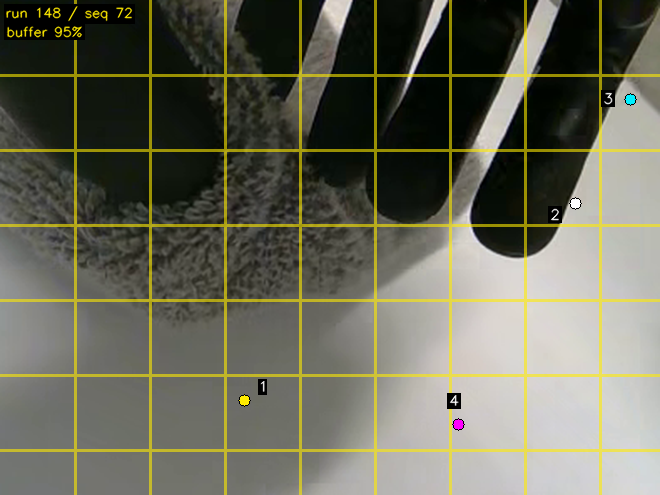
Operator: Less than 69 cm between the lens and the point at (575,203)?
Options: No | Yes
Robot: Yes
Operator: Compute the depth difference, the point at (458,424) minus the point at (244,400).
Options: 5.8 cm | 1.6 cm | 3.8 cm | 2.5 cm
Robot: 3.8 cm
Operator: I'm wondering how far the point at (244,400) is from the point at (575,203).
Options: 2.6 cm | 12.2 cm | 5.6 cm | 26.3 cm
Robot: 26.3 cm
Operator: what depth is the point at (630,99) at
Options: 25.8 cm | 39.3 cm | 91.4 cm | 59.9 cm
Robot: 59.9 cm
